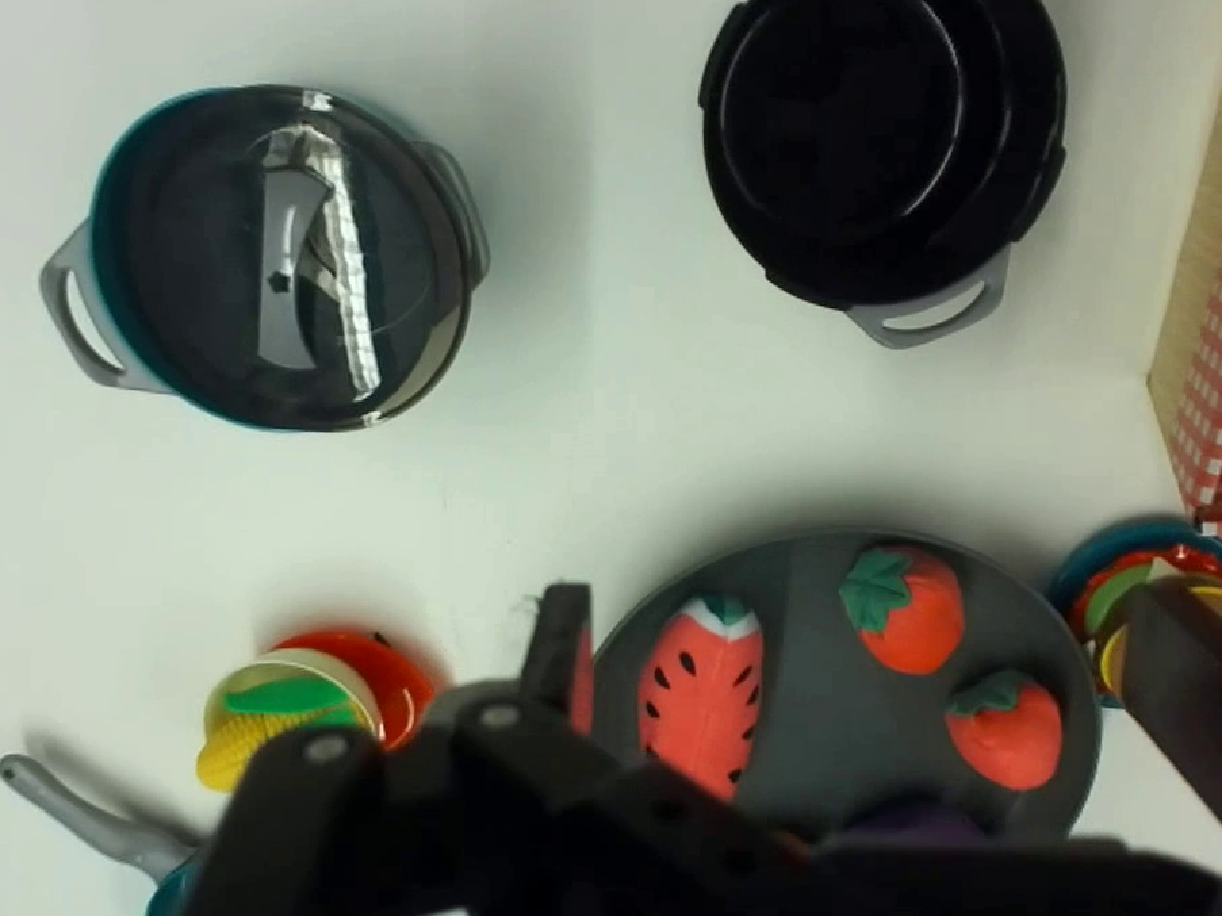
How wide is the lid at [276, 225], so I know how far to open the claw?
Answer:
Somewhere near 122 millimeters.
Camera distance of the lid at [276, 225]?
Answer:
The lid at [276, 225] sits about 306 millimeters away.
